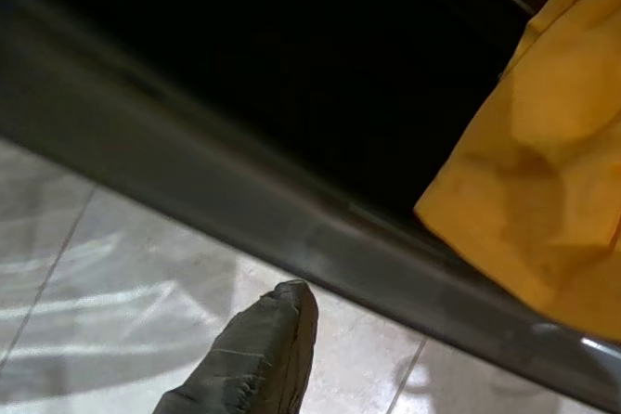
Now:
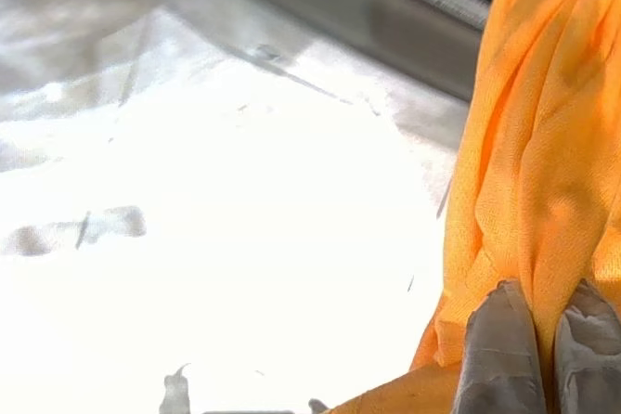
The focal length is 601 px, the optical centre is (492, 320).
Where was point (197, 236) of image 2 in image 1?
[127, 397]
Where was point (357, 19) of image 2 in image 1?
[330, 257]
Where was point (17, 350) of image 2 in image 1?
out of view
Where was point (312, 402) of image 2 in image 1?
out of view
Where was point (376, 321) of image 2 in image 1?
out of view
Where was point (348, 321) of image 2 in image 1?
out of view
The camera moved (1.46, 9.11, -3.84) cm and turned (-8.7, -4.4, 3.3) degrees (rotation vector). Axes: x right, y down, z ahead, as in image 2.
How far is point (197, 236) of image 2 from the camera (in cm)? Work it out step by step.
Same point in image 1: (127, 397)
Lens distortion: small
Corrected for the turn = (127, 397) rotated by (8.7, 4.4, -3.3) degrees = (193, 323)
Disparity in y = 323 − 236 = 87 px
Pixels from centre = 323 − 320 = 3 px
Depth = (focal length × move down − pixels from centre × move ahead) ÷ disparity = (601 × 9.11 − 3 × (-3.84)) ÷ 87 = (5475.11 − (-11.52)) ÷ 87 = 5486.63 ÷ 87 = 63.1 cm
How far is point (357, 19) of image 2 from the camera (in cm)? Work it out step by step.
Same point in image 1: (330, 257)
Lens distortion: small
Corrected for the turn = (330, 257) rotated by (8.7, 4.4, -3.3) degrees = (369, 173)
Disparity in y = 173 − 19 = 154 px
Pixels from centre = 173 − 320 = -147 px
Depth = (focal length × move down − pixels from centre × move ahead) ÷ disparity = (601 × 9.11 − (-147) × (-3.84)) ÷ 154 = (5475.11 − 564.48) ÷ 154 = 4910.63 ÷ 154 = 31.9 cm
